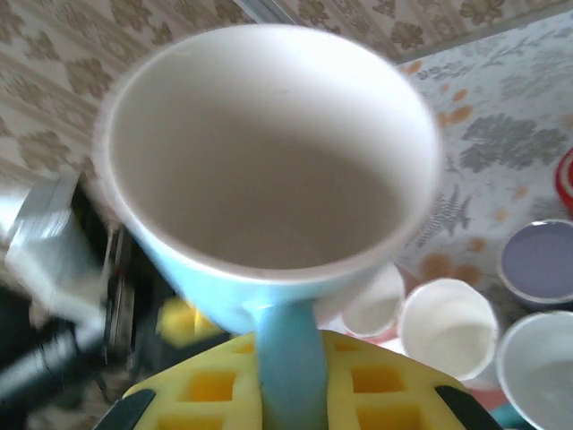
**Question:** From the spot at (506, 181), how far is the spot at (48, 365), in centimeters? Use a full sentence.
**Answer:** A straight line from the spot at (506, 181) to the spot at (48, 365) would be 48.1 centimeters long.

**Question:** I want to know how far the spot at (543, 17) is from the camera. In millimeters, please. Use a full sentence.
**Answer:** The spot at (543, 17) sits 491 millimeters from the camera.

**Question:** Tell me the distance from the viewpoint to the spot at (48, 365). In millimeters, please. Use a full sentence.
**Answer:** Relative to the camera, the spot at (48, 365) sits at a depth of 211 millimeters.

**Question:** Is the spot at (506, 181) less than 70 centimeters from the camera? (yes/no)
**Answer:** yes

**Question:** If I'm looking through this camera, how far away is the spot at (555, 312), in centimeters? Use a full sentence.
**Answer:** The spot at (555, 312) lies at roughly 24.2 centimeters from the camera.

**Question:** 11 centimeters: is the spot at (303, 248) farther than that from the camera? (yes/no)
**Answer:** yes

